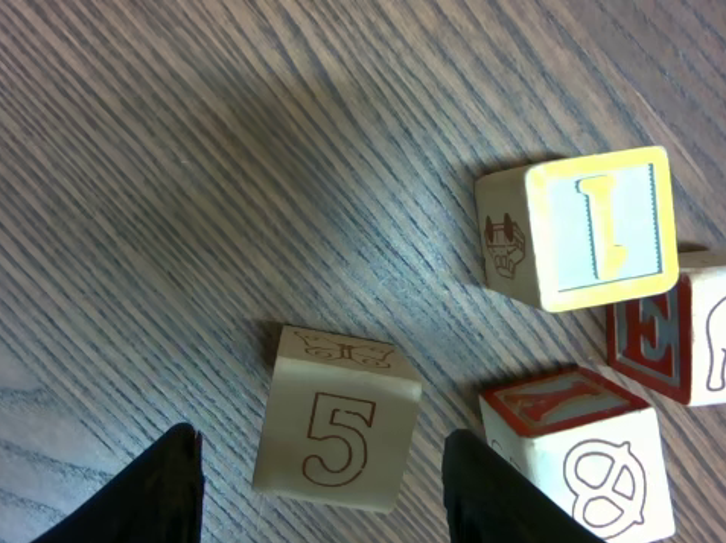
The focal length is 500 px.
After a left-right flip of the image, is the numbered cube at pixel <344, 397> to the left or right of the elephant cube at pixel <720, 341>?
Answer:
Right.
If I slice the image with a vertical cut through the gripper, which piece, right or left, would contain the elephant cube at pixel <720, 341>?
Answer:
Right.
